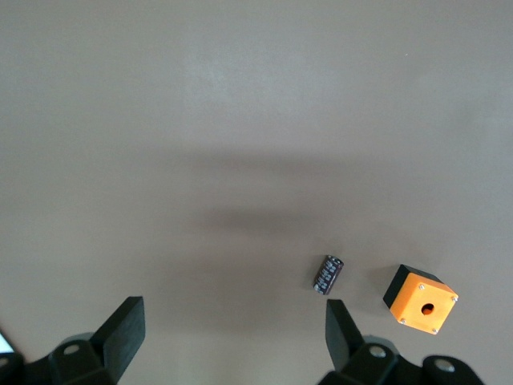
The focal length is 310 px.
Please estimate the fingertips' distance from the orange box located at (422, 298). I need it in centimetres.
Answer:
43 centimetres
